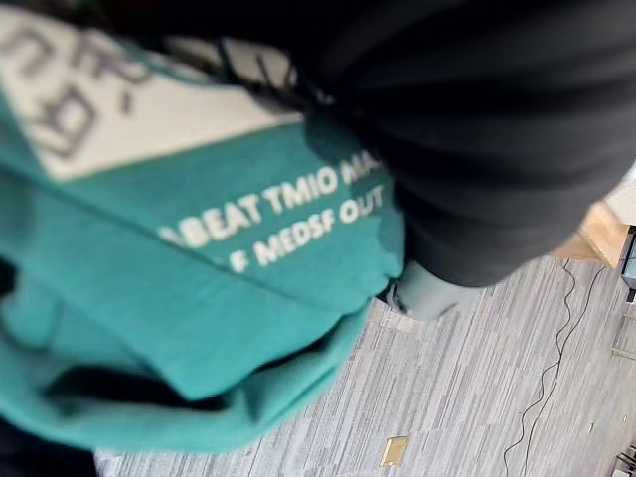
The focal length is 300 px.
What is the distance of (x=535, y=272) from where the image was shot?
1.539 meters

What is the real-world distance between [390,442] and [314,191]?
129.0 centimetres

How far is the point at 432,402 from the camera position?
1.219 m

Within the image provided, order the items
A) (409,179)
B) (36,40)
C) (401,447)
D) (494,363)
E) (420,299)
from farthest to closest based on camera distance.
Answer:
(494,363) → (401,447) → (420,299) → (409,179) → (36,40)

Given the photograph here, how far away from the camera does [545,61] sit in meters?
0.042

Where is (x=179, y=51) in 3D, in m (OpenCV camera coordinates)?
(-0.026, -0.034, 0.053)

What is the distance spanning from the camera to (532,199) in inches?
2.02

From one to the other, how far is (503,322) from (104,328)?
168.4 cm

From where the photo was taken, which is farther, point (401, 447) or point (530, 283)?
point (530, 283)

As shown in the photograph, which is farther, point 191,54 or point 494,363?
point 494,363

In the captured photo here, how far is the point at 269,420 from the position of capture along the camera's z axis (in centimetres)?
7.0

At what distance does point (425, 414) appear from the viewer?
121.2 centimetres

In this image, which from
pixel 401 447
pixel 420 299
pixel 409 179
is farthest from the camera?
pixel 401 447

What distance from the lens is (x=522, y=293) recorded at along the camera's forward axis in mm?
1503

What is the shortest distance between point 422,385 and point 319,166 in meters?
1.269

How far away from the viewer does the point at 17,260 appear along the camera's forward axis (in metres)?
0.042

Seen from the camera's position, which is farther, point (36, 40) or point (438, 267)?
point (438, 267)

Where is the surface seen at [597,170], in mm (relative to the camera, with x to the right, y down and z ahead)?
(43, -12, 48)

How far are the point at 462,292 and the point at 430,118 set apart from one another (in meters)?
0.050

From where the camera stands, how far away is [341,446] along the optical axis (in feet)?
3.114

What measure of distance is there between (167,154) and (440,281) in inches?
2.70

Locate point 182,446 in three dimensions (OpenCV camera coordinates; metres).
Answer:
(-0.029, 0.040, 0.061)
